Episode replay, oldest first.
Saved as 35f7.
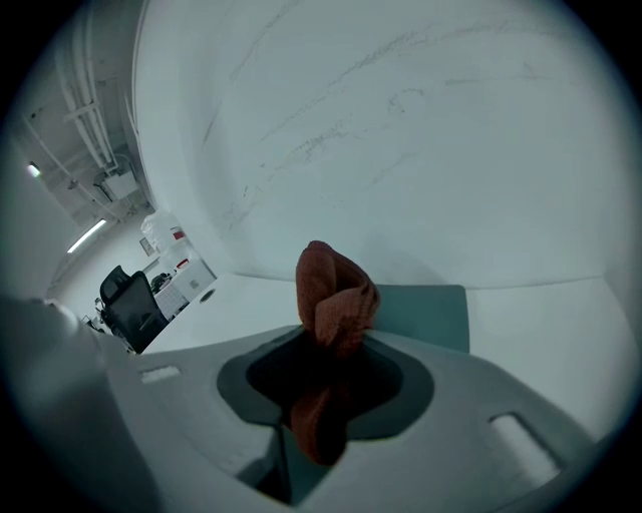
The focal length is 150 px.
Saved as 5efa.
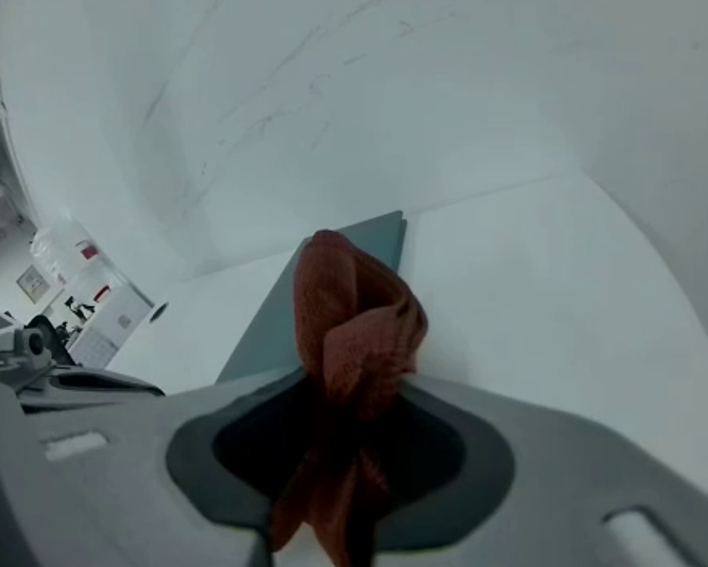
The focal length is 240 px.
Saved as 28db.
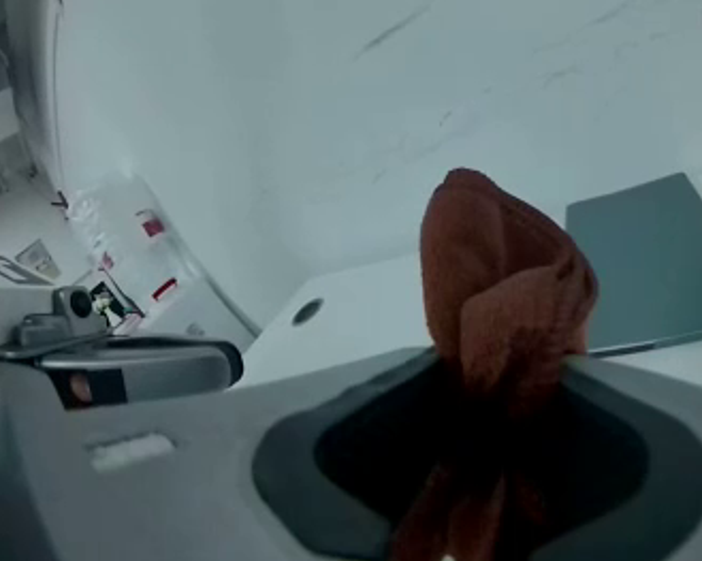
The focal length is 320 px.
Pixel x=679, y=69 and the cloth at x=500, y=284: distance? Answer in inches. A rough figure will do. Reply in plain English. A string stretched from pixel x=679, y=69 to the cloth at x=500, y=284 would measure 14 inches.
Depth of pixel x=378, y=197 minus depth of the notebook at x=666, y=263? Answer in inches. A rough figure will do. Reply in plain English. With the notebook at x=666, y=263 set to zero depth, pixel x=378, y=197 sits at 14 inches.
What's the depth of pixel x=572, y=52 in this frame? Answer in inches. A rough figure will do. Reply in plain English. The estimated depth of pixel x=572, y=52 from the camera is 9 inches.
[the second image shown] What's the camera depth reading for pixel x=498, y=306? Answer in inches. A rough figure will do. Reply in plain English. Pixel x=498, y=306 has a depth from the camera of 6 inches.
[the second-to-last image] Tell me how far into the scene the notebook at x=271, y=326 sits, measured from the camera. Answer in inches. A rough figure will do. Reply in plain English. The notebook at x=271, y=326 is at a depth of 9 inches.
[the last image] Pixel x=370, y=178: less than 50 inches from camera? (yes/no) Yes
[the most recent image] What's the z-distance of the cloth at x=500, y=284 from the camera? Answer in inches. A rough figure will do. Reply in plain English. The distance between the camera and the cloth at x=500, y=284 comes out to 4 inches.
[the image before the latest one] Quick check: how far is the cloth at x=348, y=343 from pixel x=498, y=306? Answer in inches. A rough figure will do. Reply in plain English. Straight-line distance, the cloth at x=348, y=343 to pixel x=498, y=306: 4 inches.
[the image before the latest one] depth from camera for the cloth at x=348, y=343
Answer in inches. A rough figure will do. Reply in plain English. The camera sees the cloth at x=348, y=343 at a depth of 4 inches.
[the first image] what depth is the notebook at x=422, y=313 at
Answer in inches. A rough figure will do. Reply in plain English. The notebook at x=422, y=313 appears at a camera distance of 4 inches.
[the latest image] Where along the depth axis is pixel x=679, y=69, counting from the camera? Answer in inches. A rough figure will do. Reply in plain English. The distance from the camera to pixel x=679, y=69 is 6 inches.
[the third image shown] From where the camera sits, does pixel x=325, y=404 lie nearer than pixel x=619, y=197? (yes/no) Yes
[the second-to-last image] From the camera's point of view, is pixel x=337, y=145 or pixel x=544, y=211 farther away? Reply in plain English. Seen from the camera, of pixel x=544, y=211 and pixel x=337, y=145 the further one is pixel x=337, y=145.
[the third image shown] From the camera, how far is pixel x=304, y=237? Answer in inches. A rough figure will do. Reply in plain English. The camera is separated from pixel x=304, y=237 by 29 inches.
